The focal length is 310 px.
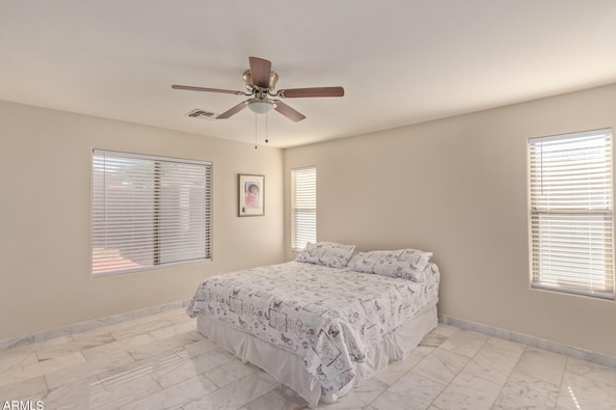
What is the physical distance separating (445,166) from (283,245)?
3.18m

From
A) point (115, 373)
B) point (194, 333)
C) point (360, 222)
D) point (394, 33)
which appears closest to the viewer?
point (394, 33)

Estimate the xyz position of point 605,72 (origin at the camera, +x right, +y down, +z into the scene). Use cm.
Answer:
(245, -110, 260)

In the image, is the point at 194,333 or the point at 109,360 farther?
the point at 194,333

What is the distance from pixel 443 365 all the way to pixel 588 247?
179cm

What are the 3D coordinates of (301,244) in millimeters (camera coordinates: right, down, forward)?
(-120, 717, 5681)

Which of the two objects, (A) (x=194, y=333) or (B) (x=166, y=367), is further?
(A) (x=194, y=333)

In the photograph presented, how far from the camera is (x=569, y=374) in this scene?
2.71 metres

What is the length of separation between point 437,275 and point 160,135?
404 cm

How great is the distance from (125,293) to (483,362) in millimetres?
4090

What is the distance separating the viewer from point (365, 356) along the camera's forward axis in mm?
2505

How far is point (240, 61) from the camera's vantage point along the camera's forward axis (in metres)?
2.32

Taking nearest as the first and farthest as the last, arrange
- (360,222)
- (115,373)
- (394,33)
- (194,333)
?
(394,33)
(115,373)
(194,333)
(360,222)

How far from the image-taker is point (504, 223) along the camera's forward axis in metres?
3.42

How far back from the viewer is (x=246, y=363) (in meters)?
2.87

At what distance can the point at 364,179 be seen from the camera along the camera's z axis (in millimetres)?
4653

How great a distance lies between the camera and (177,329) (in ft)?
12.0

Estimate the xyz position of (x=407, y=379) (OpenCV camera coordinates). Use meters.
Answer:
(0.84, 1.47, 2.64)

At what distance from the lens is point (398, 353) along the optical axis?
9.69 feet

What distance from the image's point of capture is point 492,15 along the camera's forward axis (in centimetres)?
182

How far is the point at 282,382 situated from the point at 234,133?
131 inches

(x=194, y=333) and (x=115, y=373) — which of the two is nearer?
(x=115, y=373)

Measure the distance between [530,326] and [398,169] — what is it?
2279mm
